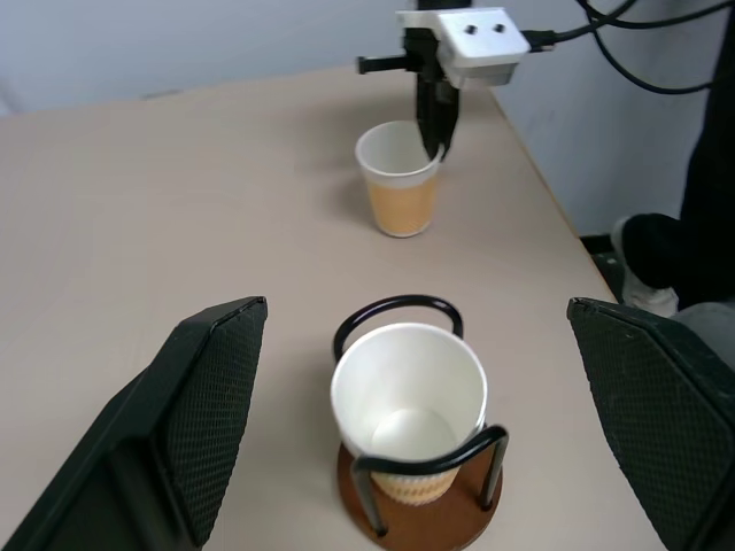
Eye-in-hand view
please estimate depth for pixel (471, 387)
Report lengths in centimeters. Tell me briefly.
Somewhere near 22.8 cm.
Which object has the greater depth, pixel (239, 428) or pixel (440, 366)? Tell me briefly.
I'd go with pixel (440, 366).
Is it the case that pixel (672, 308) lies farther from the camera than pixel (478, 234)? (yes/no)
yes
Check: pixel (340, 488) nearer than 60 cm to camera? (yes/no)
yes
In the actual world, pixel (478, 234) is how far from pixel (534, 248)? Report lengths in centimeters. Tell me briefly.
~5.1 cm
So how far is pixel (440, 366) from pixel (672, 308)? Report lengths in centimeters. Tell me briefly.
Best guess: 90.1 cm.
